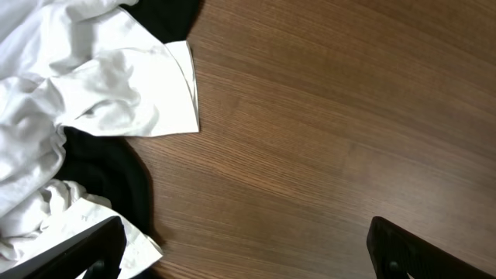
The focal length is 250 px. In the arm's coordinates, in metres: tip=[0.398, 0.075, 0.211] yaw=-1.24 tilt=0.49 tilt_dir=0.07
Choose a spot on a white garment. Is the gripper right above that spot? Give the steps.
White garment: at (94, 78)
Going straight down, the gripper lands at: (223, 170)
Error right in the image ~ -0.134 m
Error up in the image ~ 0.099 m
Image right, in the arm's axes = (cos(yaw), sin(yaw)) = (cos(-1.24), sin(-1.24)) = (0.325, -0.946)
Image up, in the arm's axes = (-sin(yaw), cos(yaw)) = (0.946, 0.325)
Move = error right * image right + error up * image up = -0.134 * (0.325, -0.946) + 0.099 * (0.946, 0.325) = (0.050, 0.159) m
Goal = tip + move = (0.398, 0.075) + (0.050, 0.159) = (0.448, 0.234) m
Distance to move = sqrt(0.050**2 + 0.159**2) = 0.167 m
Lined up (within 0.02 m)? 0.167 >= 0.02, so no
